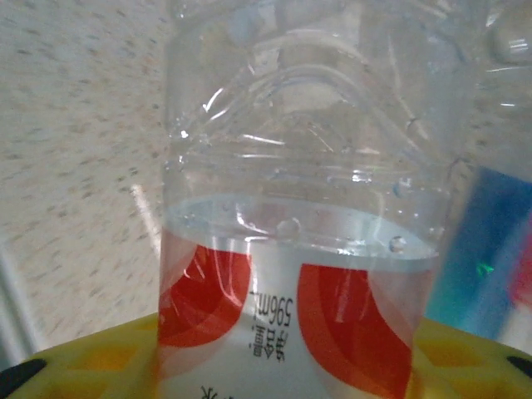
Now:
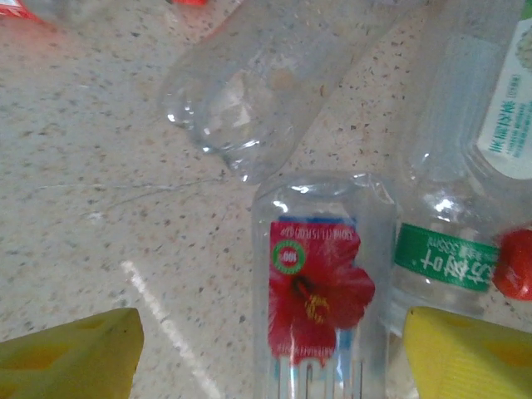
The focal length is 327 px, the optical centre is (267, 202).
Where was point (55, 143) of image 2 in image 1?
[248, 15]
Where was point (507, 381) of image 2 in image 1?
on the gripper
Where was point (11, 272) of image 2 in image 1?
[157, 146]
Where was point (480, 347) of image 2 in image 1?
on the gripper
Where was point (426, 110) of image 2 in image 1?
out of view
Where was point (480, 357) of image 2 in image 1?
on the gripper
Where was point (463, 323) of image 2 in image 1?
on the gripper
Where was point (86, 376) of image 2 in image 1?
on the gripper
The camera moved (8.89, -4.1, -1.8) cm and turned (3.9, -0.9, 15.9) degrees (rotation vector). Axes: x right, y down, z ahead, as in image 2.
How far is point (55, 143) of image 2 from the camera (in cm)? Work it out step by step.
In image 1: (248, 15)
Lens distortion: small
Without the rotation = (248, 15) rotated by (-3.9, 0.9, -15.9) degrees = (208, 55)
Disparity in x = 208 − 55 = 153 px
Pixels from centre = 208 − 267 = -59 px
Depth = (focal length × move right − pixels from centre × move ahead) ÷ disparity = (327 × 8.89 − (-59) × (-1.8)) ÷ 153 = (2907.03 − 106.2) ÷ 153 = 2800.83 ÷ 153 = 18.3 cm
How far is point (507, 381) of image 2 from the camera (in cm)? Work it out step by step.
In image 1: it moves with the camera, so can't triangulate
Estimated depth ≈ 5.5 cm
